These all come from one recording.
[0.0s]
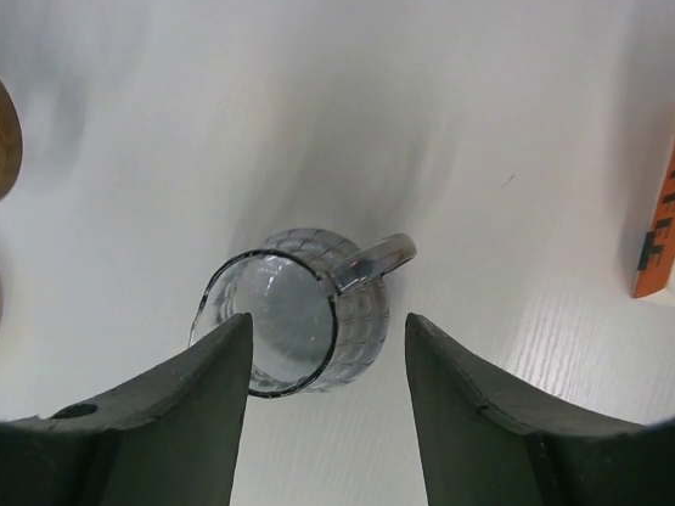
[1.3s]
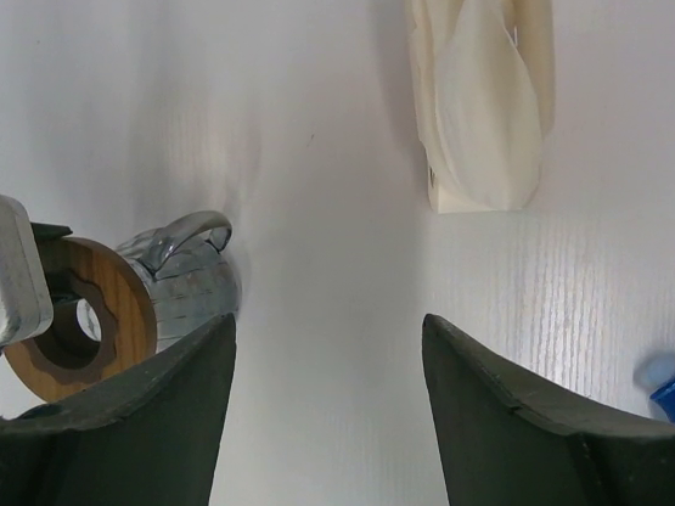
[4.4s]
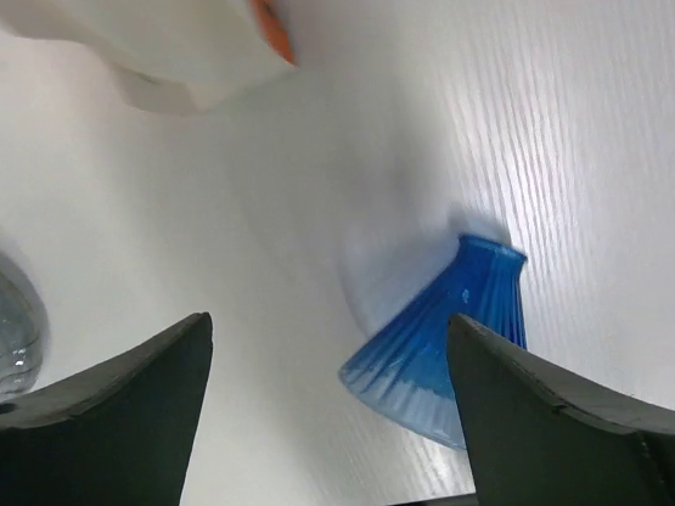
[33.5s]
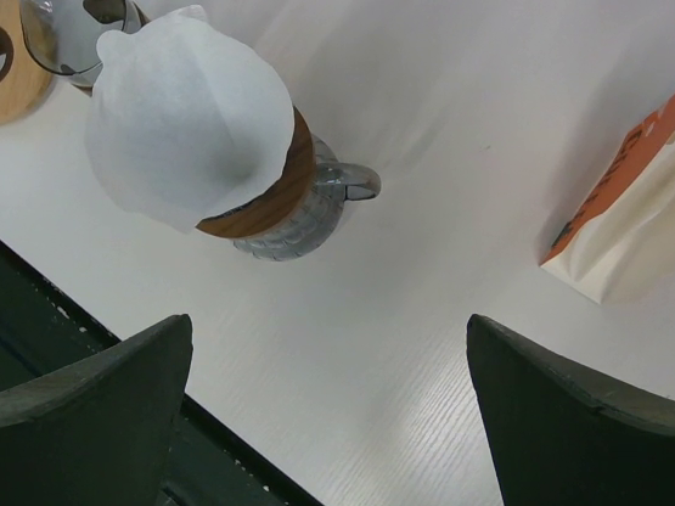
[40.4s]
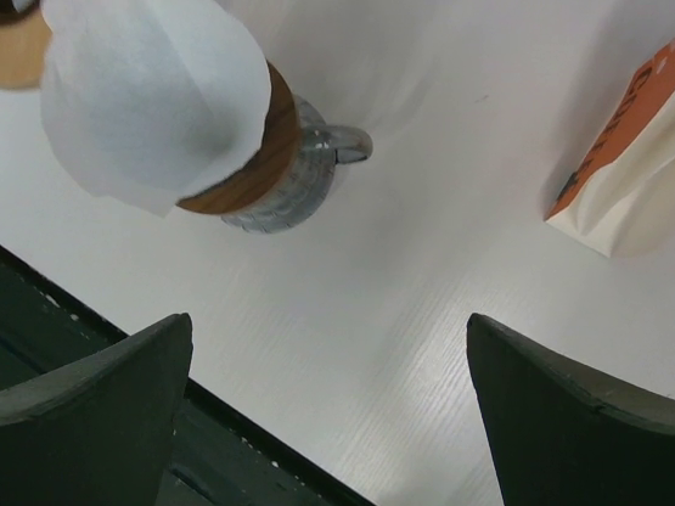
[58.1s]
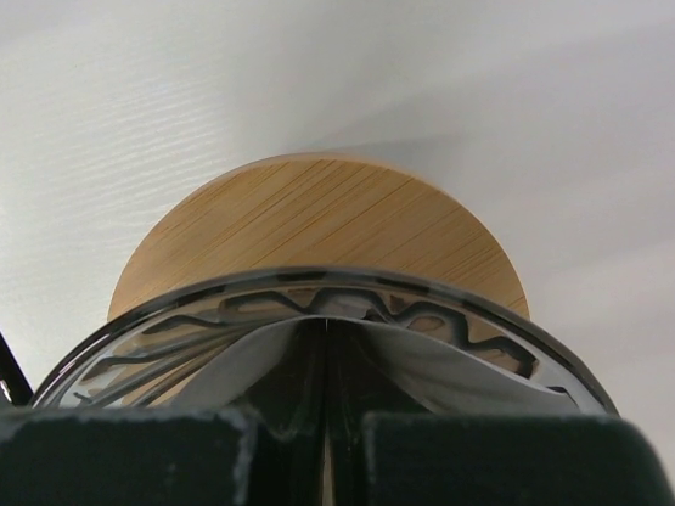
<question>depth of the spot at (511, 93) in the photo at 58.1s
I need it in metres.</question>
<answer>Approximately 0.254 metres</answer>
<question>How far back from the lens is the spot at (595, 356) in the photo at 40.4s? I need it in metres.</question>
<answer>Approximately 0.353 metres</answer>
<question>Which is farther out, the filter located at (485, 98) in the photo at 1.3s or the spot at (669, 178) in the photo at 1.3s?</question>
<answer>The spot at (669, 178) in the photo at 1.3s</answer>
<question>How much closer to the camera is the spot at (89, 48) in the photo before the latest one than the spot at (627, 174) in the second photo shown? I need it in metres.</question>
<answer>0.069 metres</answer>
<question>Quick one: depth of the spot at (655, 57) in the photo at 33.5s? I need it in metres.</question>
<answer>Approximately 0.376 metres</answer>
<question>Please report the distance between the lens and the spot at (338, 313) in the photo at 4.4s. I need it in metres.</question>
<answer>Approximately 0.256 metres</answer>
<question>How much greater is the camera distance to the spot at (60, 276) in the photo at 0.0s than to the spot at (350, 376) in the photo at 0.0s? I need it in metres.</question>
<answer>Approximately 0.086 metres</answer>
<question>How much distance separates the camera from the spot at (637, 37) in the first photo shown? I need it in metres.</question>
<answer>Approximately 0.295 metres</answer>
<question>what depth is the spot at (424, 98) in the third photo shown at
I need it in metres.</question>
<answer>Approximately 0.213 metres</answer>
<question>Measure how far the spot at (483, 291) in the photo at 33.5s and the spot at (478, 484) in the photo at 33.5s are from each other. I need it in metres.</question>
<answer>Approximately 0.153 metres</answer>
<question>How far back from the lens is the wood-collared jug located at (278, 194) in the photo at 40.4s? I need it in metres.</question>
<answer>Approximately 0.296 metres</answer>
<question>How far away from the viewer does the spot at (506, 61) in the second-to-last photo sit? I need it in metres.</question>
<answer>Approximately 0.359 metres</answer>
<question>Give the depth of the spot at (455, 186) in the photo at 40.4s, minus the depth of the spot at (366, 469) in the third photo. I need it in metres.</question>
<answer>0.074 metres</answer>
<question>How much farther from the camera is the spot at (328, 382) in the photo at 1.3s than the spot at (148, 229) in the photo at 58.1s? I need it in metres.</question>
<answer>0.074 metres</answer>
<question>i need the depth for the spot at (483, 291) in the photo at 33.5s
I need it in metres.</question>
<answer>Approximately 0.379 metres</answer>
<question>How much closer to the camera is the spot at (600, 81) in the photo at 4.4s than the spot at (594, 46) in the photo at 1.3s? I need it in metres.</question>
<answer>0.094 metres</answer>
